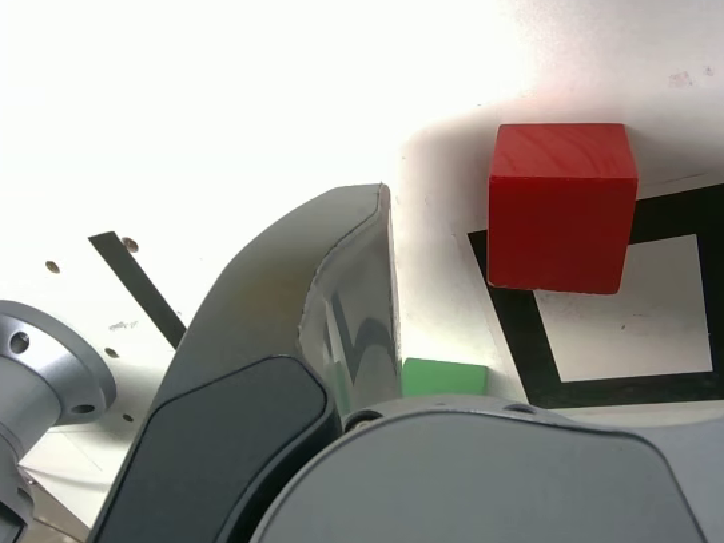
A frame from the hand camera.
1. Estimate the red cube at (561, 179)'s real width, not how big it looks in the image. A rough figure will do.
4 centimetres.
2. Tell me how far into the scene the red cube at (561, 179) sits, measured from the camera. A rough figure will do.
14 centimetres.
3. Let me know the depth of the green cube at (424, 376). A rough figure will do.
25 centimetres.
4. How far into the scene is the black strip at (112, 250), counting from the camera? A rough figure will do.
27 centimetres.
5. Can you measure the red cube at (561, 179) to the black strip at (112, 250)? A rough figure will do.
23 centimetres.
